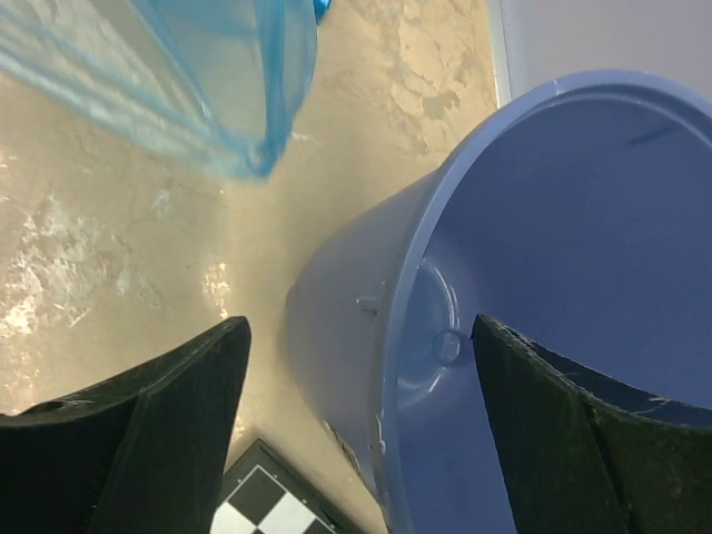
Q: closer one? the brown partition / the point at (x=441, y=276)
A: no brown partition visible
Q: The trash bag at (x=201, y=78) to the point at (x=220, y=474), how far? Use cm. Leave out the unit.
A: 35.3
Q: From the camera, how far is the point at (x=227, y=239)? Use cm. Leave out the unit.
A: 37.9
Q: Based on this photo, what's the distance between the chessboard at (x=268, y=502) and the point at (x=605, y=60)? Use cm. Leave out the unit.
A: 50.3
